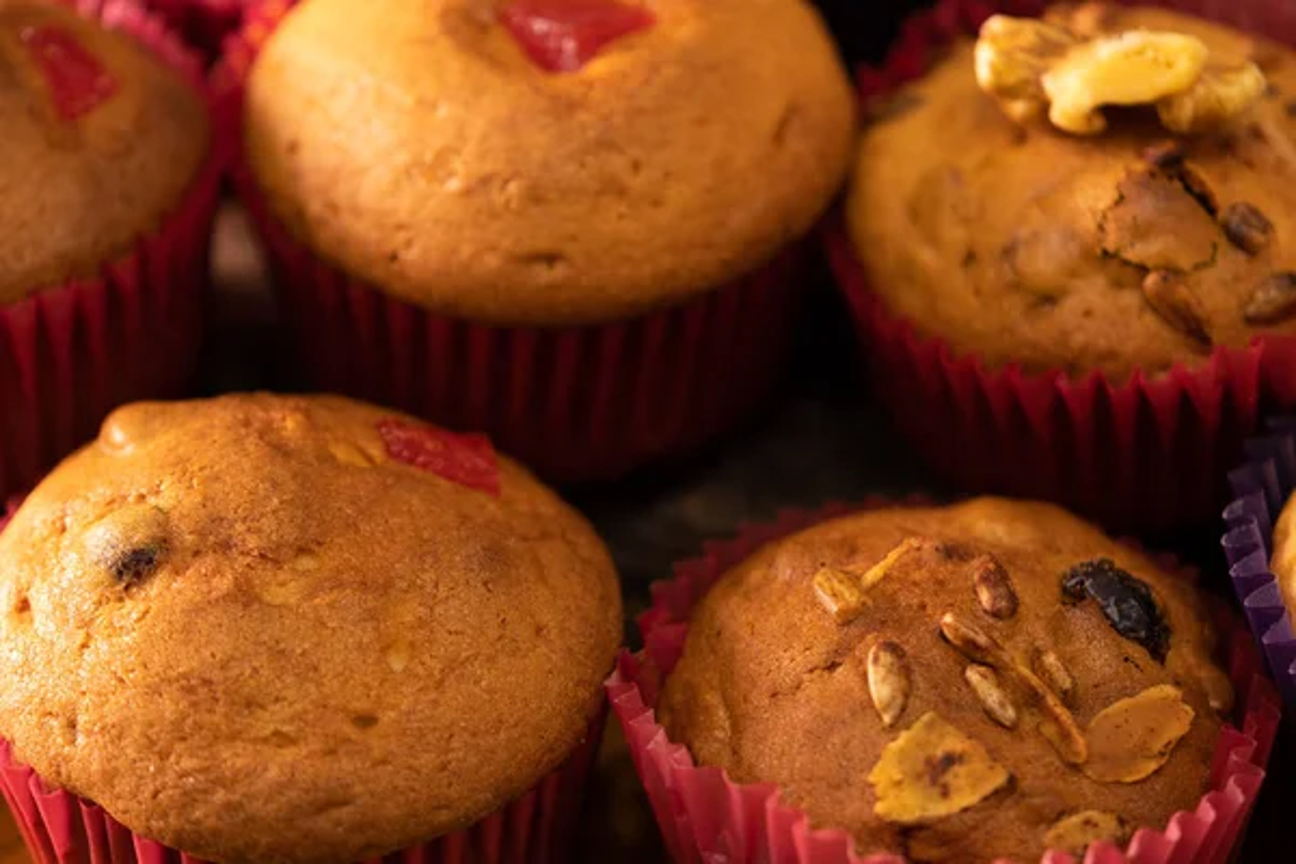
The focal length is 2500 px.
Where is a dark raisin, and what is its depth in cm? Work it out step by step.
Location: (1122, 603)
Edge pixels: (1076, 564), (1169, 644)
Apparent size = √((1169 - 1076)² + (644 - 564)²) = 123 px
Real size ≈ 1.1 cm
Depth = focal length · real size / apparent size = 2500 · 1.1 / 123 = 22.4 cm
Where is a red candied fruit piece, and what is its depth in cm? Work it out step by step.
Location: (443, 454)
Edge pixels: (379, 430), (497, 474)
Apparent size = √((497 - 379)² + (474 - 430)²) = 126 px
Real size ≈ 1.3 cm
Depth = focal length · real size / apparent size = 2500 · 1.3 / 126 = 25.8 cm
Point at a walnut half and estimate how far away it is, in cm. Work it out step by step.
Location: (1111, 76)
Edge pixels: (977, 61), (1262, 93)
Apparent size = √((1262 - 977)² + (93 - 61)²) = 287 px
Real size ≈ 3.0 cm
Depth = focal length · real size / apparent size = 2500 · 3.0 / 287 = 26.1 cm
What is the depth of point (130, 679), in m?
0.222
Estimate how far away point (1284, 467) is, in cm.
25.4
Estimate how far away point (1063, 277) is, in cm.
25.9
